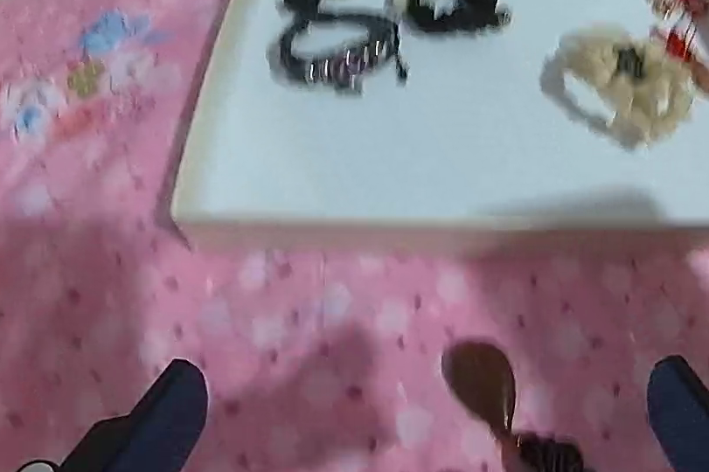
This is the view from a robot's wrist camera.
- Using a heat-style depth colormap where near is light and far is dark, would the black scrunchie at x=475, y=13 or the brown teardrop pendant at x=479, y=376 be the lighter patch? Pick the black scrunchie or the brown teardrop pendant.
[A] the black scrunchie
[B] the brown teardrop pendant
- [B] the brown teardrop pendant
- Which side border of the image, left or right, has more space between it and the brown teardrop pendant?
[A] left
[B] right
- [A] left
